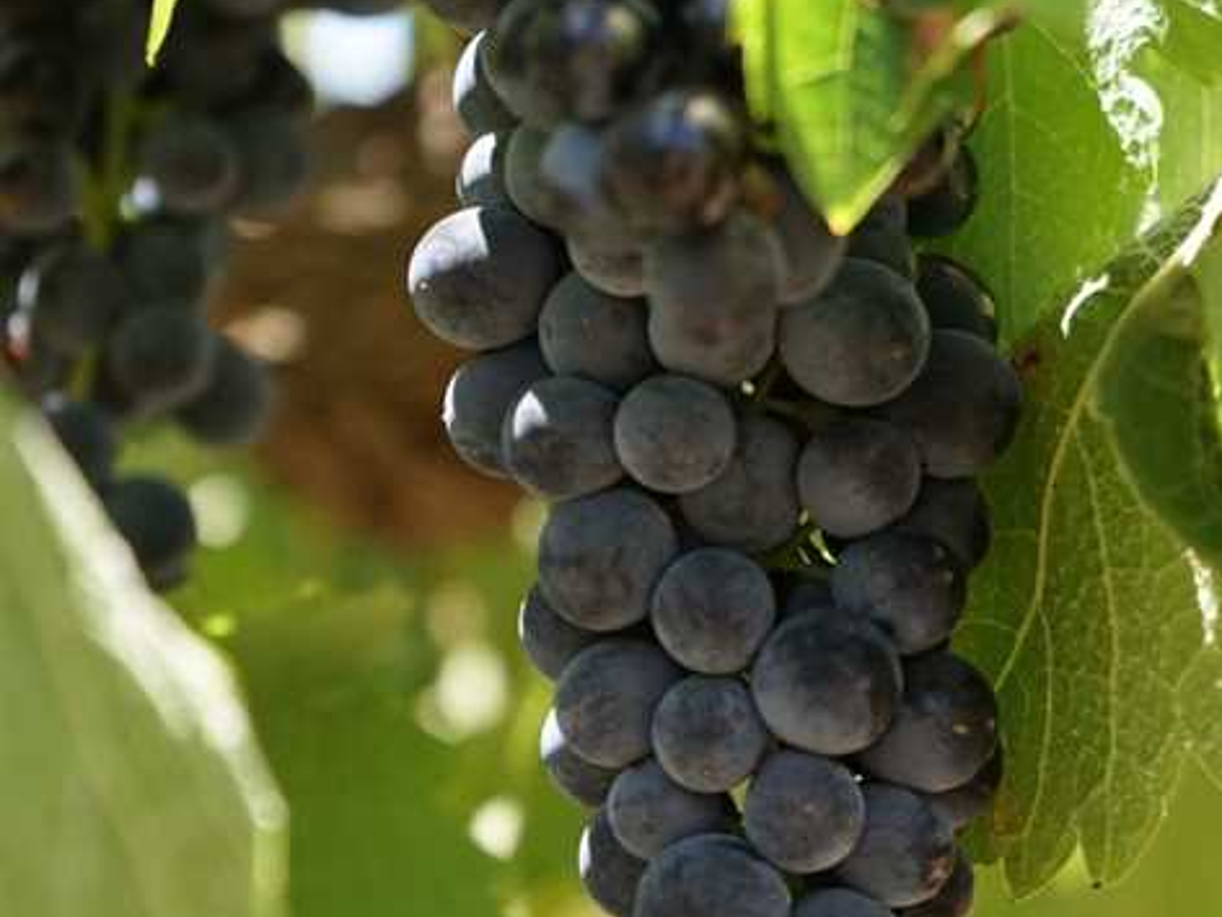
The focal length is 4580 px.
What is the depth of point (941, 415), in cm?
44.0
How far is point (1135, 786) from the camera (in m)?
0.458
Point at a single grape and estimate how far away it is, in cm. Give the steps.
Pixel: (715, 301)
Edge pixels: (708, 382), (731, 216)
Apparent span = sqrt((731 - 708)^2 + (382 - 216)^2) = 168 px
Real span ≈ 1.5 cm
Depth = focal length * real span / apparent span = 4580 * 1.5 / 168 = 40.9 cm
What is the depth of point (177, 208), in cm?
57.4
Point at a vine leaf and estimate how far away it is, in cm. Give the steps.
Pixel: (1104, 622)
Edge pixels: (1083, 291), (1130, 866)
Apparent span = sqrt((1130 - 1083)^2 + (866 - 291)^2) = 577 px
Real span ≈ 5.8 cm
Depth = focal length * real span / apparent span = 4580 * 5.8 / 577 = 46.0 cm
